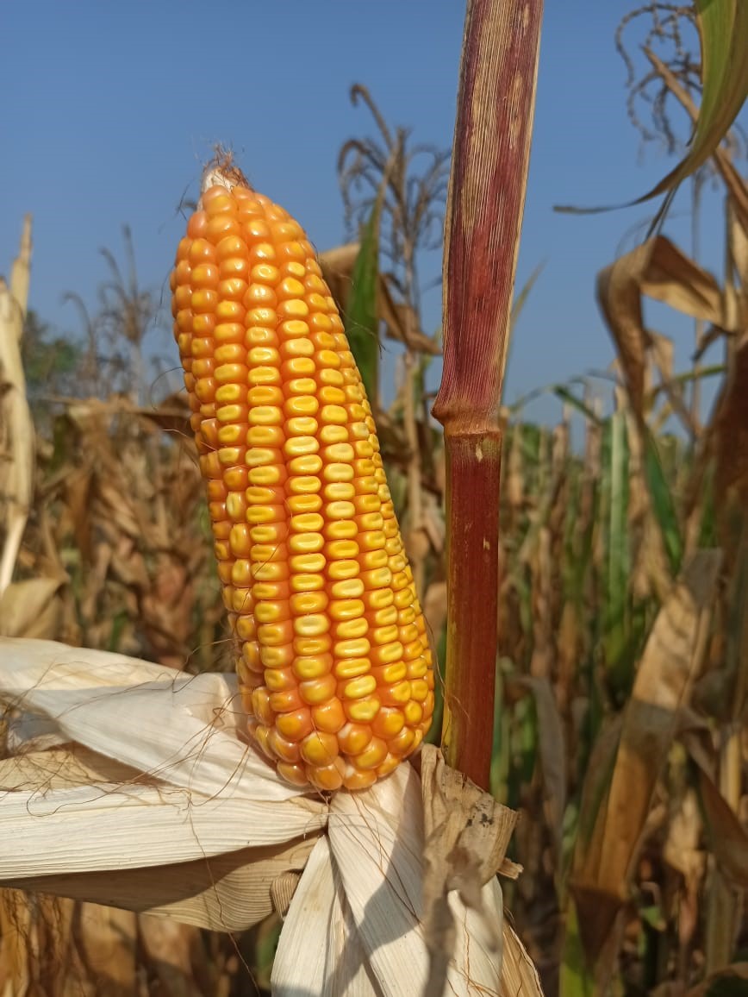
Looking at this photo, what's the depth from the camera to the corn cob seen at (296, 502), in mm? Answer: 299 millimetres
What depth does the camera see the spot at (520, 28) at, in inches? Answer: 10.0 inches
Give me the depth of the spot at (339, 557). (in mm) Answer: 300 millimetres
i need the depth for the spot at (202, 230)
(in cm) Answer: 30.5 centimetres
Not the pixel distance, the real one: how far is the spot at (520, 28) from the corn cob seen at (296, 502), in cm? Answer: 13.9 centimetres
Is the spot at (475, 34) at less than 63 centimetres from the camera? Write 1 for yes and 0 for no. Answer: 1
